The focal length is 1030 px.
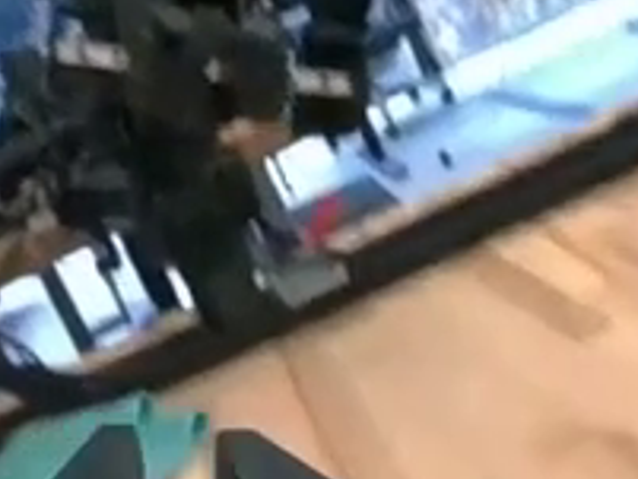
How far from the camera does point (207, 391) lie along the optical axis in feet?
2.40

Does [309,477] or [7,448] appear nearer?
[309,477]

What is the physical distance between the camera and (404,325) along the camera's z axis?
2.332ft

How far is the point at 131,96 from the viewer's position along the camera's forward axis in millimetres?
585

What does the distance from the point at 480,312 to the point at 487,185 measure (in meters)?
0.20

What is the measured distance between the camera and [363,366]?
2.213 feet

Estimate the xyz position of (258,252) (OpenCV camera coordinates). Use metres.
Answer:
(-0.048, 0.010, 0.784)

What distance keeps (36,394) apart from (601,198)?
43.0 centimetres

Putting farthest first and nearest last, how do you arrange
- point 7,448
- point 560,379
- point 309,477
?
point 7,448 > point 560,379 > point 309,477

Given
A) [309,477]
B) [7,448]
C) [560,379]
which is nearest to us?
[309,477]

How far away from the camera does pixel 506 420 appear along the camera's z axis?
21.22 inches

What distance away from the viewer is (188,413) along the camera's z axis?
0.67 m

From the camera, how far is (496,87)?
4751 millimetres

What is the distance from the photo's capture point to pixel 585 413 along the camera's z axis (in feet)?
1.70

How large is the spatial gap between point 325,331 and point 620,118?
0.30 m

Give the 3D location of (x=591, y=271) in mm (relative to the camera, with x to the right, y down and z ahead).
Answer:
(160, 21, 674)

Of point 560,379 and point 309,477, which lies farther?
point 560,379

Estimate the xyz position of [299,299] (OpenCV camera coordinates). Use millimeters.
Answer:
(-17, 45, 770)

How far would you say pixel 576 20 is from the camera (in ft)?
15.81

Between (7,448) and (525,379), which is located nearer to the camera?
(525,379)

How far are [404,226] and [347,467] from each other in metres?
0.32

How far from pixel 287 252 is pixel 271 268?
21 mm

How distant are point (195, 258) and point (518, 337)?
24.4cm
